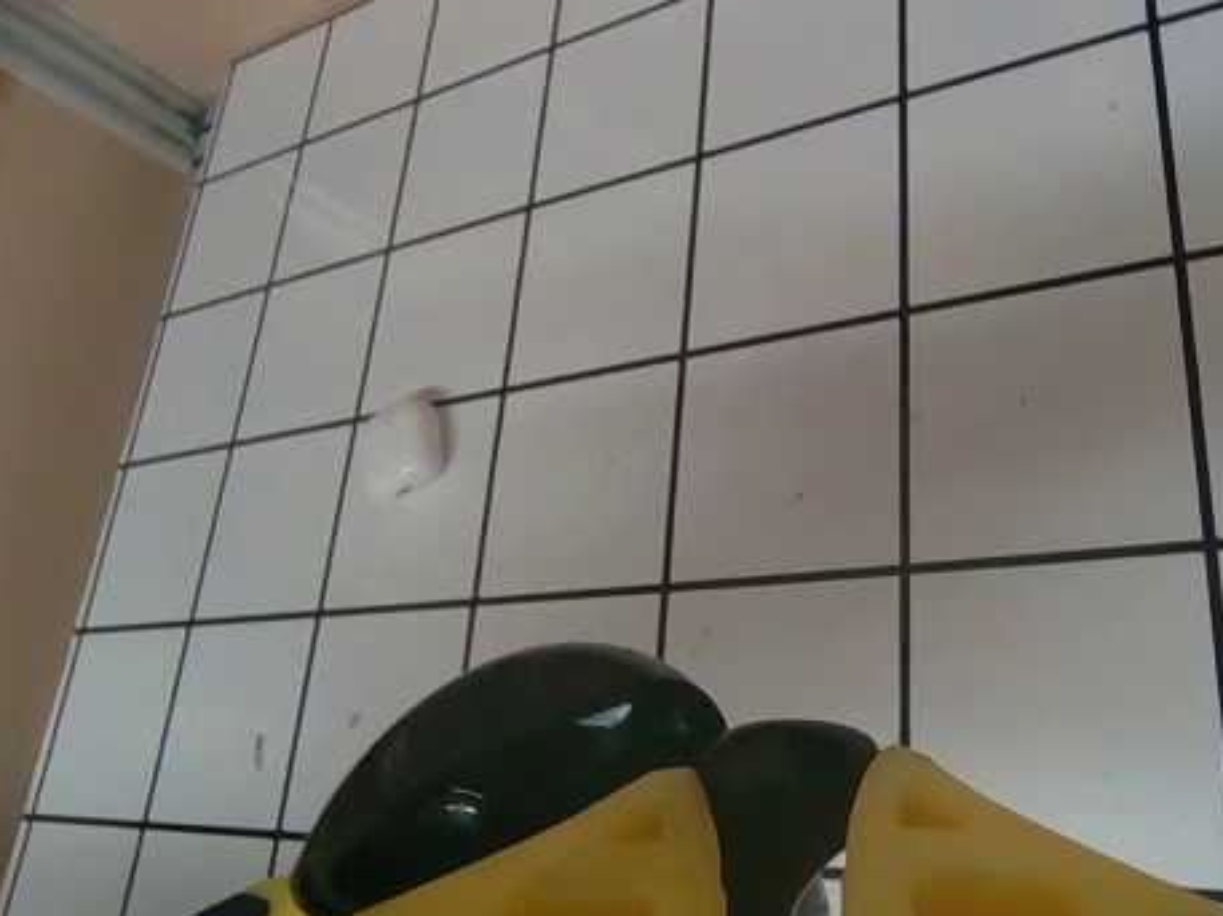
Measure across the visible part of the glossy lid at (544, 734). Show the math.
Actual size ≈ 4.2 cm
Opposite edges: (308, 839), (677, 675)
Apparent size = √((677 − 308)² + (839 − 675)²) = 404 px
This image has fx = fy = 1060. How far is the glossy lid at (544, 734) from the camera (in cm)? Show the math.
Distance from the camera = focal length × actual size / apparent size = 1060 × 4.2 / 404 = 11.0 cm
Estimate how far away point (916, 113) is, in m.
0.433
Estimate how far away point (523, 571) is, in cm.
45.3
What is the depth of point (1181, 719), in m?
0.310
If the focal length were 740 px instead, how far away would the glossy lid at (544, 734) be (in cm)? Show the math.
Distance from the camera = focal length × actual size / apparent size = 740 × 4.2 / 404 = 7.7 cm
